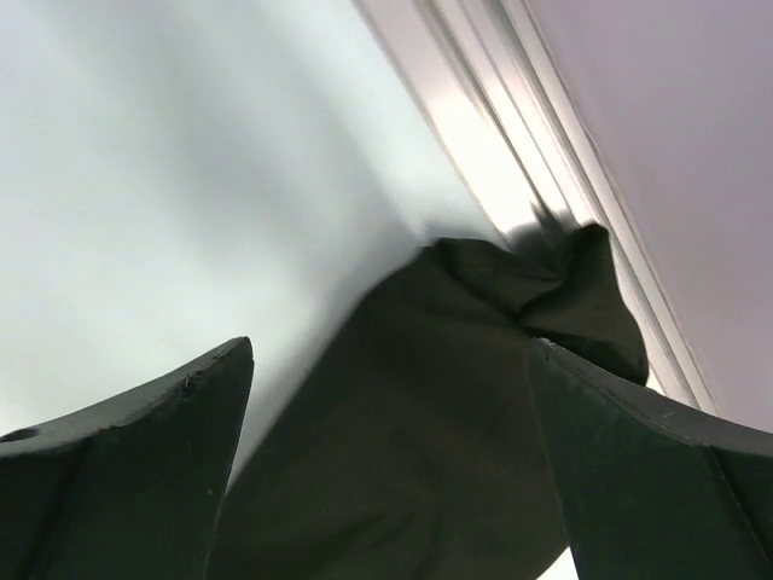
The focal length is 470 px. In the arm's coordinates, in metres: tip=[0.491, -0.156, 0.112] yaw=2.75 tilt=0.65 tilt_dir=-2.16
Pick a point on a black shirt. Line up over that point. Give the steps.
Black shirt: at (459, 399)
Spot straight below the gripper: (359, 275)
Gap right in the picture ≈ 0.048 m
Gap up in the picture ≈ -0.064 m
Picture right, in the arm's axes = (cos(yaw), sin(yaw)) = (cos(2.75), sin(2.75)) = (-0.924, 0.382)
Picture up, in the arm's axes = (-sin(yaw), cos(yaw)) = (-0.382, -0.924)
Move = gap right × picture right + gap up × picture up = 0.048 × (-0.924, 0.382) + (-0.064) × (-0.382, -0.924) = (-0.020, 0.077) m
Target = tip + move = (0.491, -0.156) + (-0.020, 0.077) = (0.471, -0.079) m
Length of the move = √((-0.020)² + 0.077²) = 0.080 m
Lined up to begin with (within 0.02 m)? 0.080 ≥ 0.02, so no
